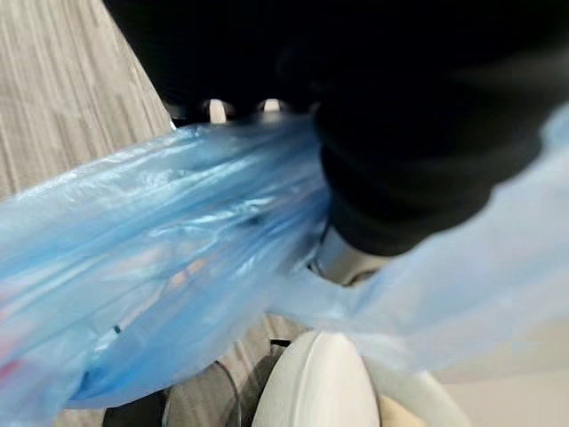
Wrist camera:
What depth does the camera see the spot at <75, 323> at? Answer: 0.067 m
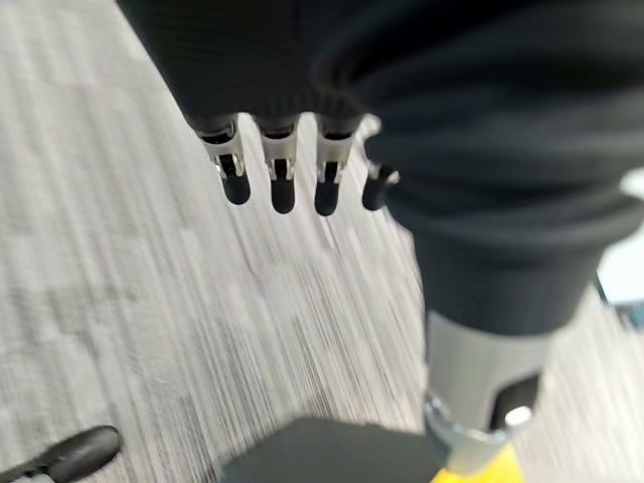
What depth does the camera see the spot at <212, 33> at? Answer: 0.061 m
